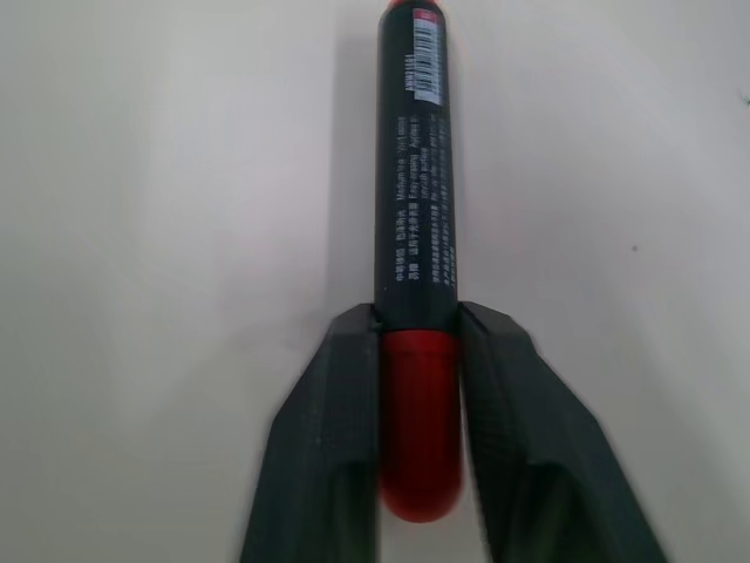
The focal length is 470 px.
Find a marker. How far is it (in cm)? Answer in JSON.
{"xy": [415, 229], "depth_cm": 9.3}
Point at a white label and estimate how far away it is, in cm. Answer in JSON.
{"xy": [428, 81], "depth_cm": 10.1}
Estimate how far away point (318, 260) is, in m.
0.108
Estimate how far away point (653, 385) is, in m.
0.103
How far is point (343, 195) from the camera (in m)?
0.114
